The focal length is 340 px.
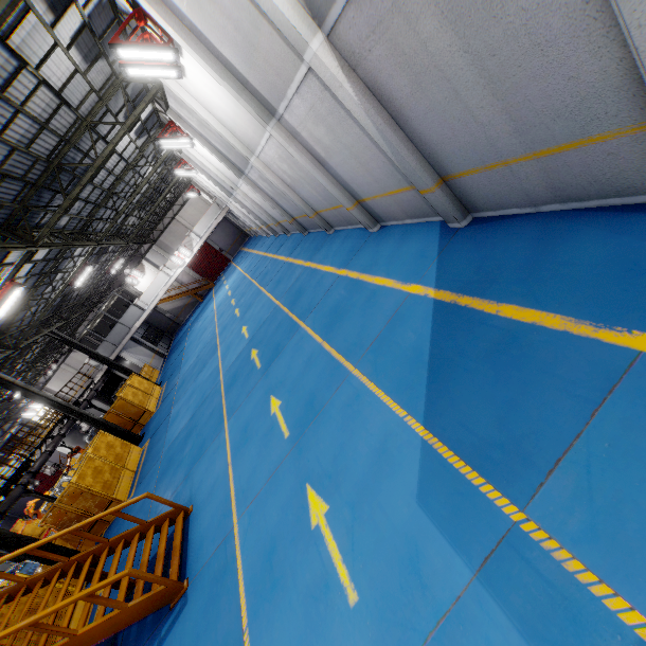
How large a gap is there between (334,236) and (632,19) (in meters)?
11.3

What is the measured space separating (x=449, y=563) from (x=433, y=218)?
264 inches

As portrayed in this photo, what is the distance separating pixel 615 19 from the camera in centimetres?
284

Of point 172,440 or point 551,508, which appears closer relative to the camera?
point 551,508

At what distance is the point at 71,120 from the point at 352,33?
11431 millimetres

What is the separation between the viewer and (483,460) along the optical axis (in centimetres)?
372

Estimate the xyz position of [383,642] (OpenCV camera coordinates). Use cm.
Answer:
(62, 325, 341)

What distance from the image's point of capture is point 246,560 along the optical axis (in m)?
5.86

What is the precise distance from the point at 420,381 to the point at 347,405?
1.63 metres

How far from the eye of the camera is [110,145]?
494 inches

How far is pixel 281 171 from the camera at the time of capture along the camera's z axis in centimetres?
1217

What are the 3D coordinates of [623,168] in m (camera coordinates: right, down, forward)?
(3.46, -1.78, 3.88)

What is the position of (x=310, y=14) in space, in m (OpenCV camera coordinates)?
(-0.18, -4.53, 5.01)

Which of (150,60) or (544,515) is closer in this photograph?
(544,515)

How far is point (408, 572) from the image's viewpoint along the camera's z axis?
3633 mm

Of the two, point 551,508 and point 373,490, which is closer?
point 551,508

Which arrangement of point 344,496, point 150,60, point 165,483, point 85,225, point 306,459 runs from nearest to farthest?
point 344,496 → point 306,459 → point 150,60 → point 165,483 → point 85,225

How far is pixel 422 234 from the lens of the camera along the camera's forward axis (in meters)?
7.97

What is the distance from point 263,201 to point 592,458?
18.6 metres

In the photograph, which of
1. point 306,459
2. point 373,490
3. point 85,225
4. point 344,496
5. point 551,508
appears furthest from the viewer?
point 85,225

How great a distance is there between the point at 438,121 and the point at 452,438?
460cm

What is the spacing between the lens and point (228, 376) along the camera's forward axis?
13.5 metres

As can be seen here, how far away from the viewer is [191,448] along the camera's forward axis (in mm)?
11739
